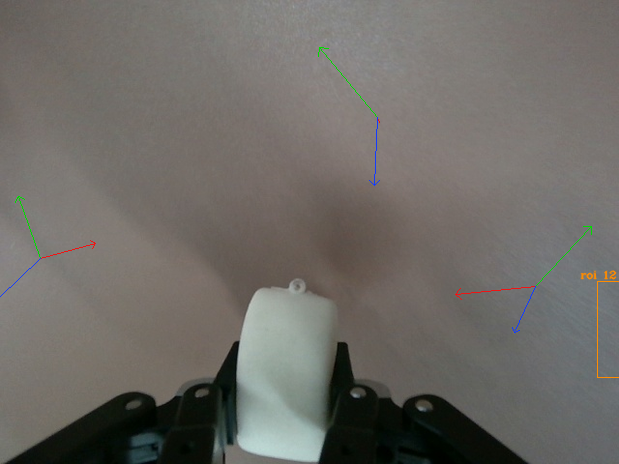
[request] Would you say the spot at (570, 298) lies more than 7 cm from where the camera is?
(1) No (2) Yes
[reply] 2
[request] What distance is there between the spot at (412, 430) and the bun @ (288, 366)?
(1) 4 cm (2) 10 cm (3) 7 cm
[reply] 1
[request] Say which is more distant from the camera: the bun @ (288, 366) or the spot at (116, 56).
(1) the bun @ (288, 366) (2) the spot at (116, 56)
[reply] 2
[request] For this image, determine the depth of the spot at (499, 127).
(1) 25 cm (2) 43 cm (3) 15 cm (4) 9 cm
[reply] 3
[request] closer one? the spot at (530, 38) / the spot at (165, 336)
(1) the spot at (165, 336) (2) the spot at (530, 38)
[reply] 2
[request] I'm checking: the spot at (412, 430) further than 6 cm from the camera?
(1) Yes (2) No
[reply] 1
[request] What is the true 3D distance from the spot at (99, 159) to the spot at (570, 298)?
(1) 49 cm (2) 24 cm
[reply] 2
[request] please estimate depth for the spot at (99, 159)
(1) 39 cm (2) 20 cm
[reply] 2
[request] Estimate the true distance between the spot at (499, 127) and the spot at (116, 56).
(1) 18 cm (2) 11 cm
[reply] 1
